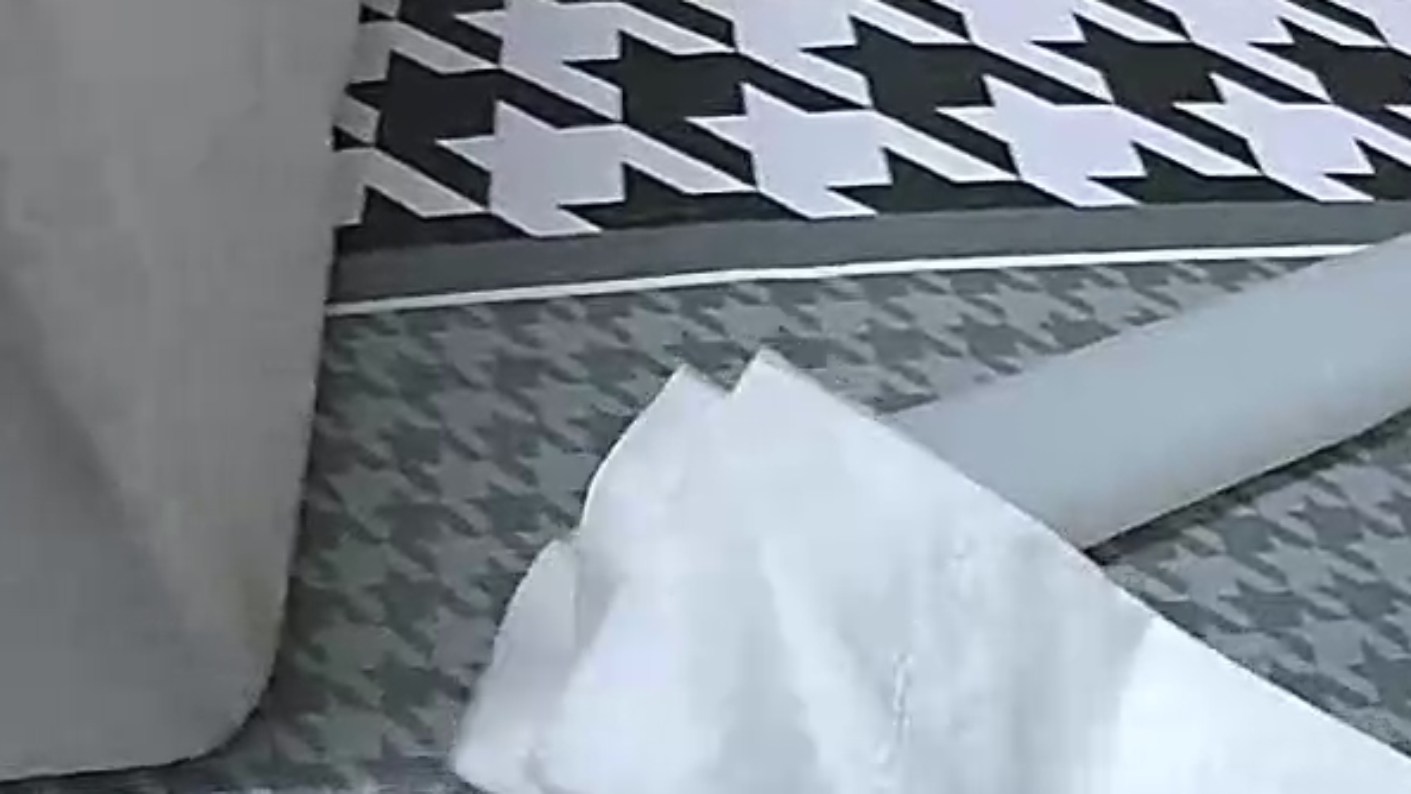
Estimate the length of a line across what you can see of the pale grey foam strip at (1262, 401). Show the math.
Actual size ≈ 2.1 cm
Edge pixels: (1224, 298), (1287, 470)
Apparent size = √((1287 − 1224)² + (470 − 298)²) = 183 px
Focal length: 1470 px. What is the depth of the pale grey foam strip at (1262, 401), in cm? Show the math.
Distance from the camera = focal length × actual size / apparent size = 1470 × 2.1 / 183 = 16.9 cm
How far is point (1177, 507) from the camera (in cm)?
15.9
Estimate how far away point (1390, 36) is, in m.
0.231
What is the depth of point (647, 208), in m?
0.190
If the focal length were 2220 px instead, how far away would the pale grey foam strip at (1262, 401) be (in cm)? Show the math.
Distance from the camera = focal length × actual size / apparent size = 2220 × 2.1 / 183 = 25.5 cm
